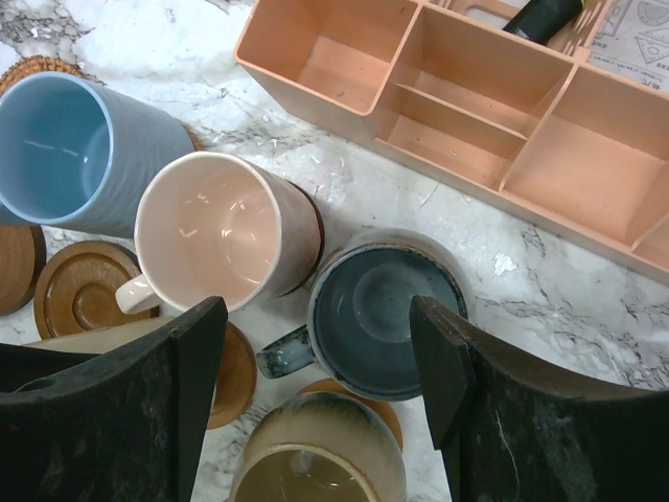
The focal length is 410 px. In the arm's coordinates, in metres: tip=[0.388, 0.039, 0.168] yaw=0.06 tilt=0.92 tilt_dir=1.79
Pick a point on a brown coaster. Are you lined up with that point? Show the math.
Brown coaster: pixel (79, 279)
Going straight down, the gripper lands at: (361, 284)
Gap right in the picture ≈ -0.232 m
Gap up in the picture ≈ 0.001 m
Picture right, in the arm's axes = (cos(yaw), sin(yaw)) = (cos(0.06), sin(0.06)) = (0.998, 0.060)
Picture up, in the arm's axes = (-sin(yaw), cos(yaw)) = (-0.060, 0.998)
Move = gap right * picture right + gap up * picture up = -0.232 * (0.998, 0.060) + 0.001 * (-0.060, 0.998) = (-0.232, -0.013) m
Target = tip + move = (0.388, 0.039) + (-0.232, -0.013) = (0.156, 0.026) m
Length of the move = sqrt((-0.232)^2 + (-0.013)^2) = 0.232 m
Lined up (within 0.02 m)? 0.232 >= 0.02, so no
